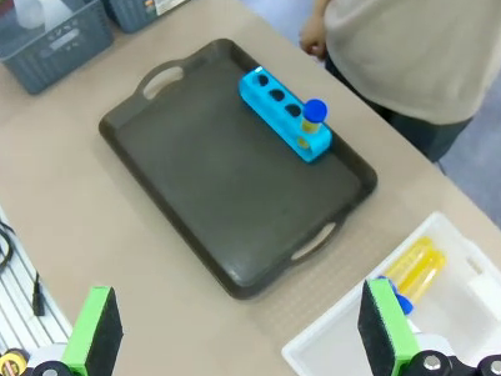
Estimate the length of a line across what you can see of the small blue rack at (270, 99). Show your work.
Physical size ≈ 17.7 cm
Edge pixels: (246, 74), (324, 152)
Size in the image = √((324 - 246)² + (152 - 74)²) = 110 px
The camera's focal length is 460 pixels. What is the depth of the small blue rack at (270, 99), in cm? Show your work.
Distance from the camera = focal length × physical size / size in the image = 460 × 17.7 / 110 = 74.0 cm
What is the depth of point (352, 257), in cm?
64.2
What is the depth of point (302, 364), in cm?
56.1
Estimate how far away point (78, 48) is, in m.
0.799
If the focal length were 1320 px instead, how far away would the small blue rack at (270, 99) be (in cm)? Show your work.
Distance from the camera = focal length × physical size / size in the image = 1320 × 17.7 / 110 = 212.4 cm
